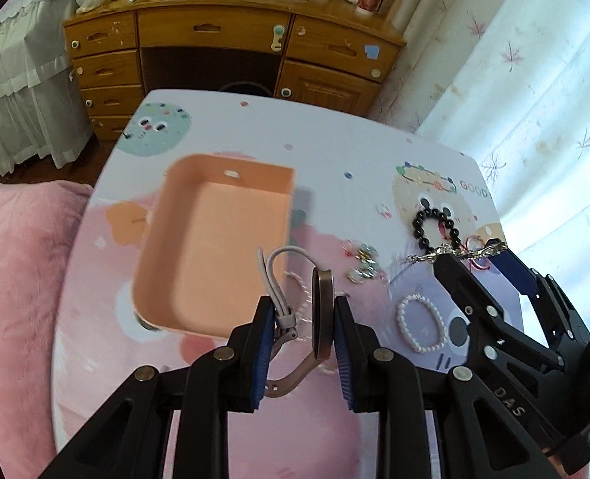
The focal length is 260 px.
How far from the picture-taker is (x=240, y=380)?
6.8cm

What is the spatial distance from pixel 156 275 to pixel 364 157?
0.317 metres

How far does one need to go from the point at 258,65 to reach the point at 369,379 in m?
0.917

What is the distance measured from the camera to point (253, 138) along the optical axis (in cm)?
33.9

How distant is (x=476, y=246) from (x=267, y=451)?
15.77 inches

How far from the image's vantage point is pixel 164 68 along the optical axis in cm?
77.4

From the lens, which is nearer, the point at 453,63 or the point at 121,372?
the point at 121,372

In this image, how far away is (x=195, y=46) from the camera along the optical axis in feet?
2.009

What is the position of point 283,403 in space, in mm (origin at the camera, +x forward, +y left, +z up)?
(211, 11, -152)

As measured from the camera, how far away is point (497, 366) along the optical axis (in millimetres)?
77

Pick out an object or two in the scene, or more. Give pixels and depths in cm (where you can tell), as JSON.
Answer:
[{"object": "table", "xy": [343, 149], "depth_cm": 36.7}, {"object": "watch", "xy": [321, 311]}]

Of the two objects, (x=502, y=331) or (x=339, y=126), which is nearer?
(x=502, y=331)

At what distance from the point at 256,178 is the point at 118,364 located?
24.4 centimetres

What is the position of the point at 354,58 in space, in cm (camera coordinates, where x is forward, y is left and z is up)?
(65.0, -17.8, 55.3)

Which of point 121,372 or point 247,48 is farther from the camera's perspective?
point 247,48

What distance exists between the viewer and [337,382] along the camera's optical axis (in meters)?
0.229

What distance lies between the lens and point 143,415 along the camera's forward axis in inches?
1.83

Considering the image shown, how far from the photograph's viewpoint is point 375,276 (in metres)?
0.288
